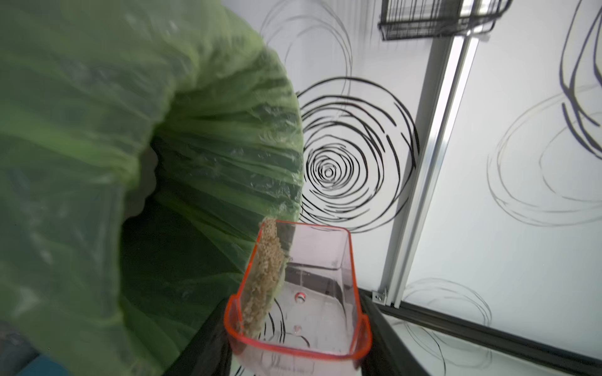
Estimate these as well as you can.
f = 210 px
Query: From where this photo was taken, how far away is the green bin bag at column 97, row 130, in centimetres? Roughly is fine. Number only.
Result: 6
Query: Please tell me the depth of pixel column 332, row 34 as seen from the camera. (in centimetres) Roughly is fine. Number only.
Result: 35
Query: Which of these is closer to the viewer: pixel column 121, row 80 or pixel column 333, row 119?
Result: pixel column 121, row 80
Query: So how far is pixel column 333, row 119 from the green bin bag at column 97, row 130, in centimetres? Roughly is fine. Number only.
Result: 39
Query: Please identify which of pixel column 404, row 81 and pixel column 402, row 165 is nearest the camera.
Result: pixel column 404, row 81
